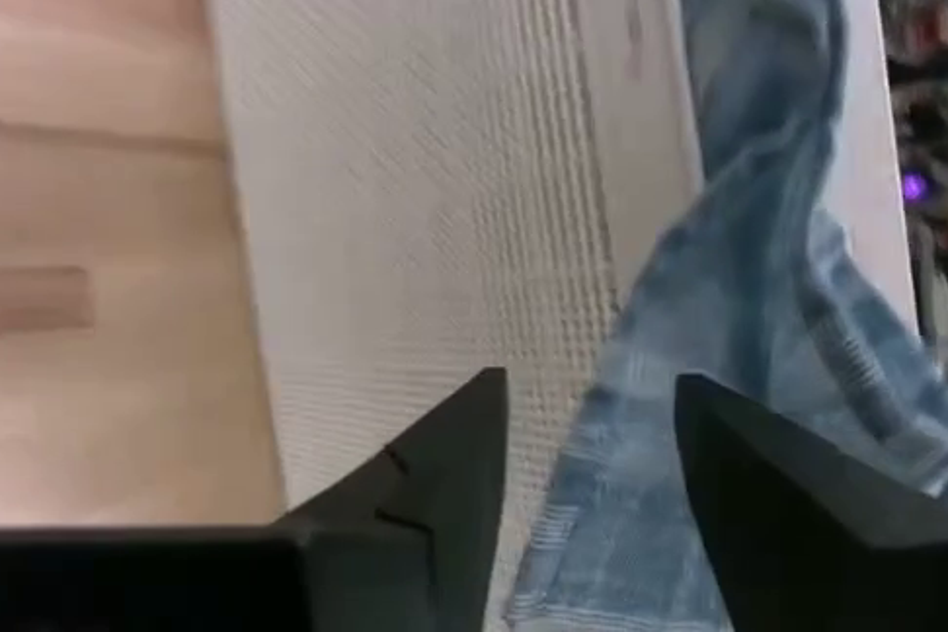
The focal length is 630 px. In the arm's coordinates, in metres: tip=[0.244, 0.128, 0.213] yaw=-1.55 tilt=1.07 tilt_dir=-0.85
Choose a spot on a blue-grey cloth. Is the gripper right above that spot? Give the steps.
Blue-grey cloth: at (763, 320)
Going straight down, the gripper lands at: (124, 423)
Offset right in the picture ~ 0.034 m
Offset up in the picture ~ 0.017 m
Picture right, in the arm's axes = (cos(yaw), sin(yaw)) = (cos(-1.55), sin(-1.55)) = (0.021, -1.000)
Picture up, in the arm's axes = (-sin(yaw), cos(yaw)) = (1.000, 0.021)
Move = offset right * picture right + offset up * picture up = 0.034 * (0.021, -1.000) + 0.017 * (1.000, 0.021) = (0.018, -0.034) m
New position = tip + move = (0.244, 0.128) + (0.018, -0.034) = (0.262, 0.094) m
Length of the move = sqrt(0.018**2 + (-0.034)**2) = 0.038 m
Lined up (within 0.02 m)? 0.038 >= 0.02, so no
